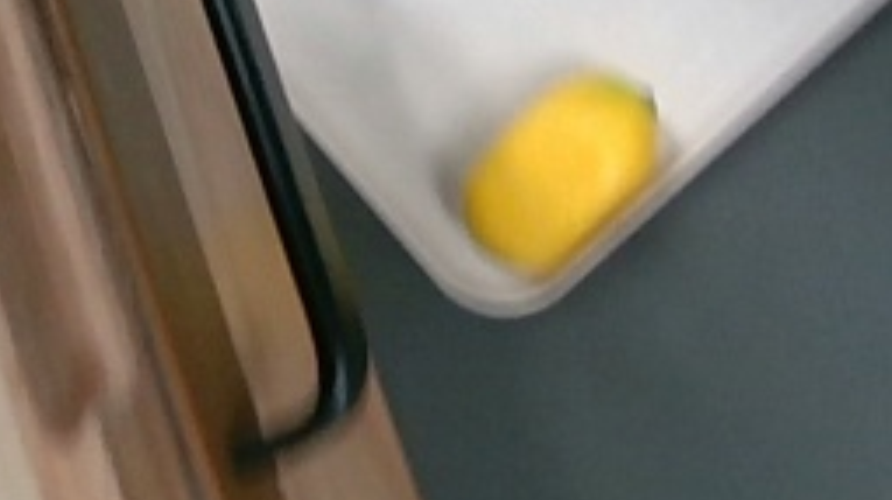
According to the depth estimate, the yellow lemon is 47.4 centimeters from the camera.
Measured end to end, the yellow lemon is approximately 7.9 centimeters.
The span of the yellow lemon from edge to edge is 4.8 centimeters.
